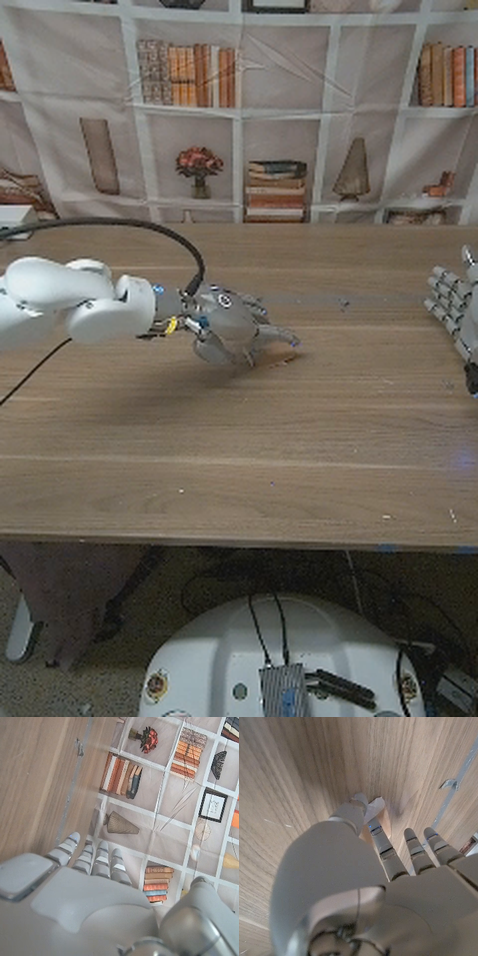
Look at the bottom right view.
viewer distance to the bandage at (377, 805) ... 0.173 meters
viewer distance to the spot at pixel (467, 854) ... 0.546 meters
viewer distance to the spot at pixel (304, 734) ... 0.108 meters
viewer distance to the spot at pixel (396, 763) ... 0.152 meters
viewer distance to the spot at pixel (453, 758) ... 0.178 meters
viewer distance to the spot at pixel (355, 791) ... 0.157 meters
